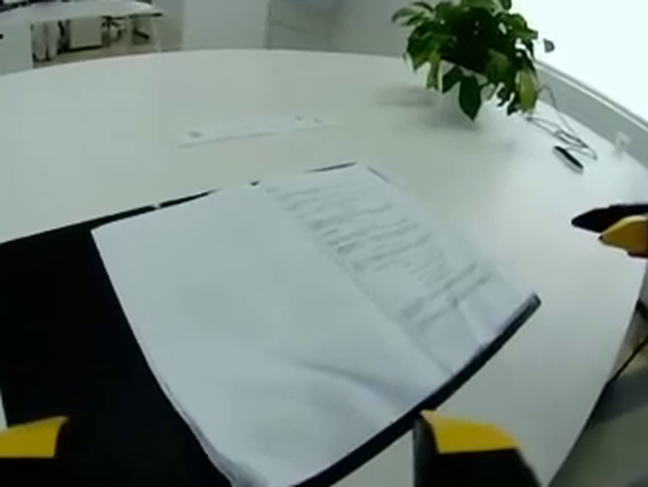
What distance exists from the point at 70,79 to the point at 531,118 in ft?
4.664

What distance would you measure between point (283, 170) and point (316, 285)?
8.78 inches

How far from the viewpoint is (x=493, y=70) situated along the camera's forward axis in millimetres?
766

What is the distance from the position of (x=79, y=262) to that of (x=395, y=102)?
32.13 inches

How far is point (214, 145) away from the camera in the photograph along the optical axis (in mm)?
545

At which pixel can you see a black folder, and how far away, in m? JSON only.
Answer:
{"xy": [56, 335], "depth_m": 0.247}

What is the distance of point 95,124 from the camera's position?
538 mm

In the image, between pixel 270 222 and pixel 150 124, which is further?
pixel 150 124

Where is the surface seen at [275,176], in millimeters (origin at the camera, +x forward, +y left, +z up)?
(500, 59, 84)

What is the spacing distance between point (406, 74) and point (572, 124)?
886mm

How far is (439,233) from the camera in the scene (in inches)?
18.19

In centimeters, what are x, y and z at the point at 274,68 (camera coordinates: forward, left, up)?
(98.6, 11.7, 45.8)

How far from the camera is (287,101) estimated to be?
769 millimetres

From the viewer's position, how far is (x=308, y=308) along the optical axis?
32.7 centimetres

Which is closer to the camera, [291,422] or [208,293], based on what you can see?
[291,422]

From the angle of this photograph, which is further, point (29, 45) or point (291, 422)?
point (29, 45)

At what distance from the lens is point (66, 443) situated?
0.079 m

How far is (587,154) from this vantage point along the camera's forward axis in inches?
44.12
